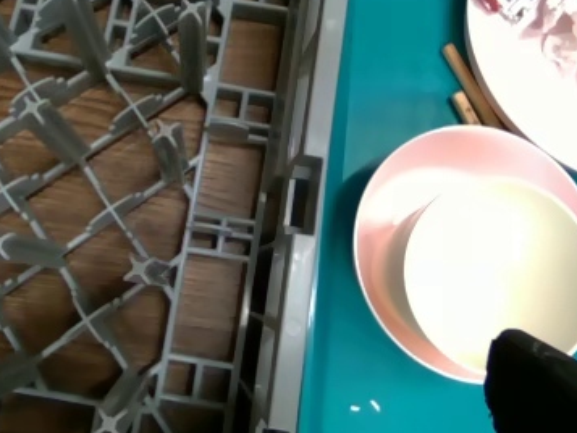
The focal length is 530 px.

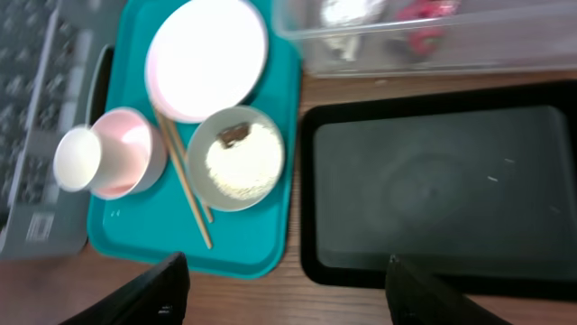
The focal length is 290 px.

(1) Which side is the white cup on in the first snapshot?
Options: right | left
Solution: right
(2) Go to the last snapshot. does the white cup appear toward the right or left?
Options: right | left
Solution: left
